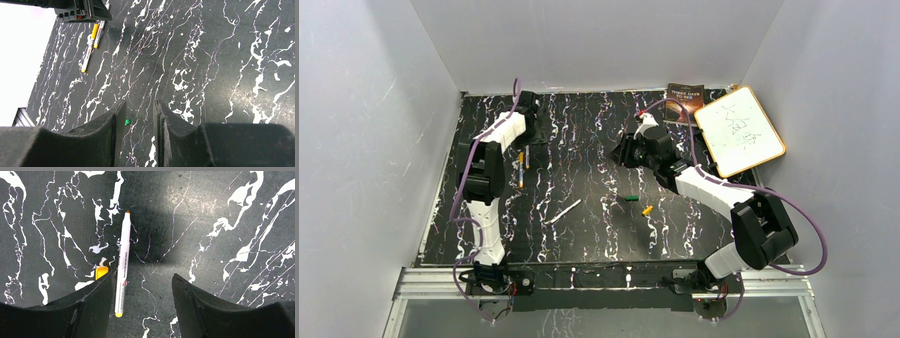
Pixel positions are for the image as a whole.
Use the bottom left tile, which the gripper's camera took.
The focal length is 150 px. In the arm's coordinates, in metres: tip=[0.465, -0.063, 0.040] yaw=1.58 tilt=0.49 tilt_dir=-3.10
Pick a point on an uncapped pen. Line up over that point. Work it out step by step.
Uncapped pen: pixel (122, 268)
Where the gripper would land: (143, 265)
Offset right in the picture: about -0.023 m
Offset up in the picture: about -0.003 m
Picture right, in the arm's axes = (cos(yaw), sin(yaw)) = (cos(1.58), sin(1.58)) = (-0.009, 1.000)
Picture up, in the arm's axes = (-sin(yaw), cos(yaw)) = (-1.000, -0.009)
Move = offset right * picture right + offset up * picture up = -0.023 * (-0.009, 1.000) + (-0.003) * (-1.000, -0.009) = (0.003, -0.023) m
Target = tip + move = (0.465, -0.063) + (0.003, -0.023) = (0.468, -0.086) m
Distance to move = sqrt(0.003^2 + (-0.023)^2) = 0.023 m
Lined up before the move (within 0.02 m)? 0.023 >= 0.02, so no
